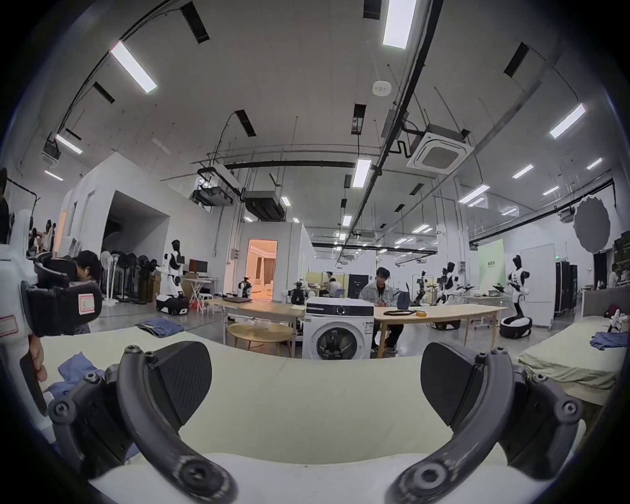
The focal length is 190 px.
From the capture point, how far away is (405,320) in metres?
1.452

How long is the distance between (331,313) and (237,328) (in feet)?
3.580

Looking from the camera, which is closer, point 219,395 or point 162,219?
point 219,395

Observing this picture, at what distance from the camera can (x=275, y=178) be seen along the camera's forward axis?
784.0 cm

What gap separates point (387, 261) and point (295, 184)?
5789 mm

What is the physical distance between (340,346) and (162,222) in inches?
216.70

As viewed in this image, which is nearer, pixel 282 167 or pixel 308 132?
pixel 308 132

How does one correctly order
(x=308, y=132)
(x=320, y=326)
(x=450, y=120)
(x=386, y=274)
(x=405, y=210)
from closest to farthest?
(x=320, y=326), (x=386, y=274), (x=450, y=120), (x=308, y=132), (x=405, y=210)

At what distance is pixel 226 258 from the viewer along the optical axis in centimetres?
599.6

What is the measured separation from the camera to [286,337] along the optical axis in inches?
69.01

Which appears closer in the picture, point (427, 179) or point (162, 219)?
point (162, 219)

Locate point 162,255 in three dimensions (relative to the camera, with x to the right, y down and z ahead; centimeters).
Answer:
(-412.7, 9.8, 395.4)

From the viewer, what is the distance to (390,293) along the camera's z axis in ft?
8.858

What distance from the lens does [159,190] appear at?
363.8 centimetres

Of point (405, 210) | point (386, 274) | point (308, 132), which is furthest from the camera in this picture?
point (405, 210)

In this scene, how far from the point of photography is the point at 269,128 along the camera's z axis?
483.0 cm

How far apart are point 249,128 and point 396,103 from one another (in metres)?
4.302

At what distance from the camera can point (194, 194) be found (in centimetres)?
524.9

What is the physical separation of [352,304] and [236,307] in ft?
3.485

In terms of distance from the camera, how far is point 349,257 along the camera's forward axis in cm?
910.8

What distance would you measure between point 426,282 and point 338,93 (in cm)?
670.1

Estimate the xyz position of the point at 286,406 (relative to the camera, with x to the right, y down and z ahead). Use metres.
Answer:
(-0.099, 0.548, 0.512)

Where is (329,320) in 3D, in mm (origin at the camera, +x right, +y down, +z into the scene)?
(119, 569, 1482)
